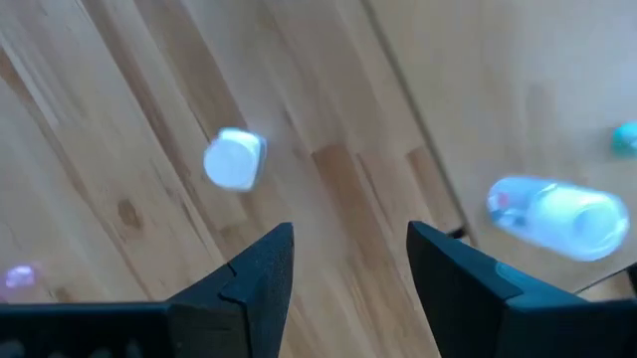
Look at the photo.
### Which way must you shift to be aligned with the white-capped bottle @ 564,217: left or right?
right

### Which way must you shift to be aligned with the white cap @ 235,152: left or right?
left

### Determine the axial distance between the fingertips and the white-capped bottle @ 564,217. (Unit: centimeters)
3.0 centimeters

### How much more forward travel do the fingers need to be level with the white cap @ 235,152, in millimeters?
148 millimeters

